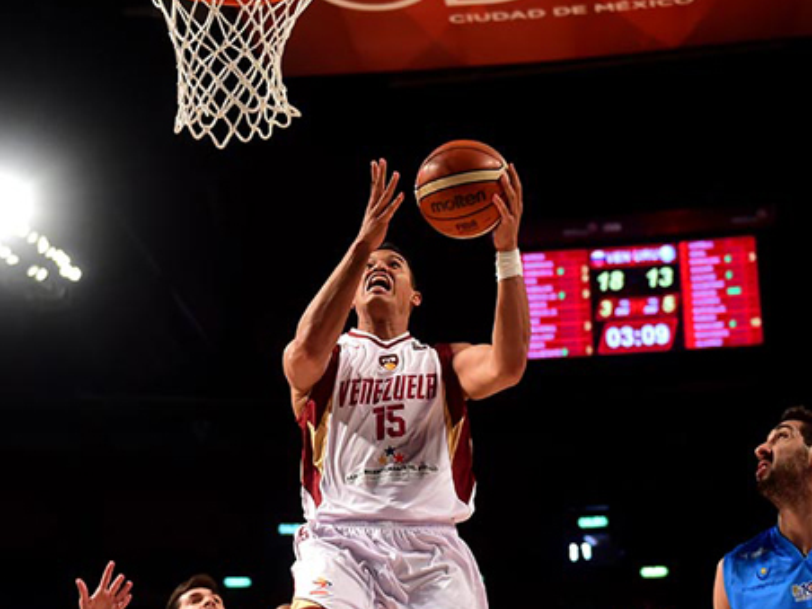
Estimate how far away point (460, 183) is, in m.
4.047
